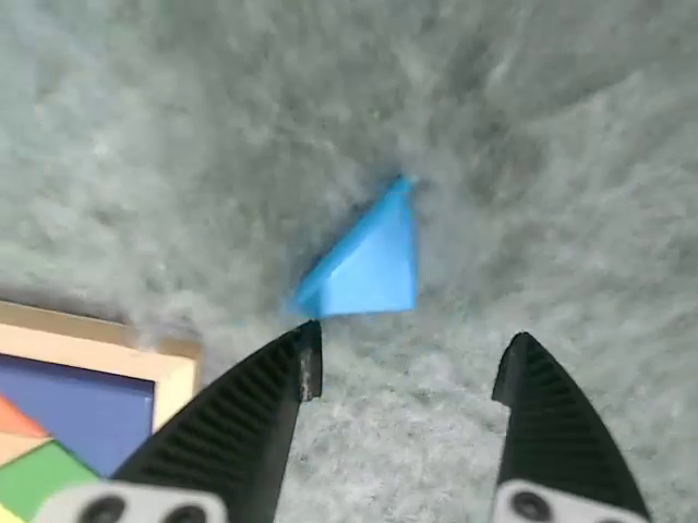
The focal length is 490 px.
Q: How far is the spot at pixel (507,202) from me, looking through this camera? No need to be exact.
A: 12 centimetres or so.
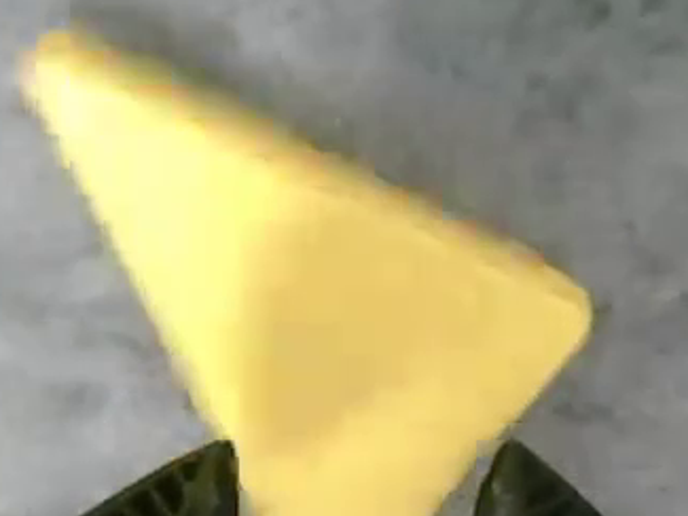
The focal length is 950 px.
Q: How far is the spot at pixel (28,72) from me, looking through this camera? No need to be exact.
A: 11 centimetres or so.
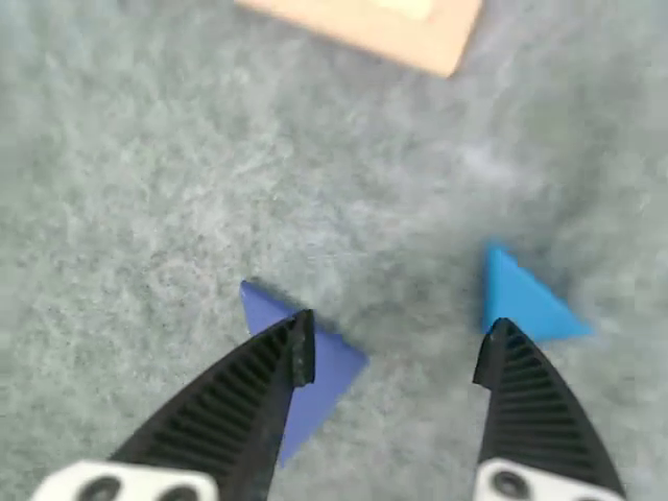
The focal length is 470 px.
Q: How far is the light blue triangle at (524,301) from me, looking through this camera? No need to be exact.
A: 15 centimetres or so.
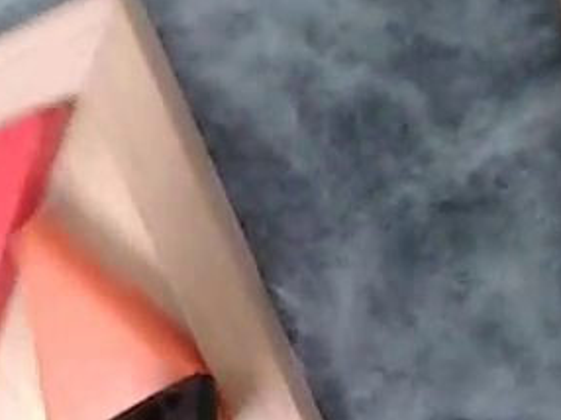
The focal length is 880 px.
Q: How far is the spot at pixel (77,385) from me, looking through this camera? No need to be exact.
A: 13 centimetres or so.
